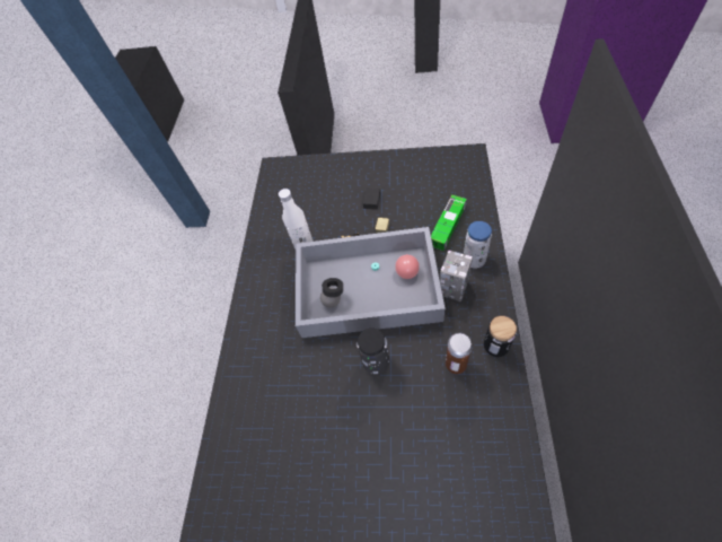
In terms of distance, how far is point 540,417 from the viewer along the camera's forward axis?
171.8 centimetres

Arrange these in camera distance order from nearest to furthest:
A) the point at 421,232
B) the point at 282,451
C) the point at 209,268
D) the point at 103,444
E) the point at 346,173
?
the point at 282,451
the point at 421,232
the point at 346,173
the point at 103,444
the point at 209,268

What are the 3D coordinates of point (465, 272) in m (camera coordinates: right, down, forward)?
(0.259, 0.004, 1.076)

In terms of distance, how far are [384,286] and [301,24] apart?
154.8 centimetres

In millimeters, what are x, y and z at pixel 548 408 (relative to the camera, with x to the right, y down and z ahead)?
(738, 538, 1701)

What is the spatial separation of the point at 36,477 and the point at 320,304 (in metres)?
1.587

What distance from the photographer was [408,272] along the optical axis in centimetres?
117.5

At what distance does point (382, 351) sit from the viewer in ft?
3.251

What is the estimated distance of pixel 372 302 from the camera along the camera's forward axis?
3.920 feet

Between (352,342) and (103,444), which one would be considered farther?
(103,444)

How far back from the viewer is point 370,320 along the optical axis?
3.623ft

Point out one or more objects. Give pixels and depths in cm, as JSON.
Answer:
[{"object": "ball", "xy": [407, 267], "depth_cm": 117.1}, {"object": "box", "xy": [455, 274], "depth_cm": 107.6}, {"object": "jar", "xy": [477, 243], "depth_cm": 111.7}]

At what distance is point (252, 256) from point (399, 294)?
0.473 meters

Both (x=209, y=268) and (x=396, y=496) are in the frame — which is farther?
(x=209, y=268)

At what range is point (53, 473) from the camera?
71.46 inches

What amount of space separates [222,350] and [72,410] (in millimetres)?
1285

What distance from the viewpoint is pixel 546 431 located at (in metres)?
1.688

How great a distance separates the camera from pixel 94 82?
1.693m
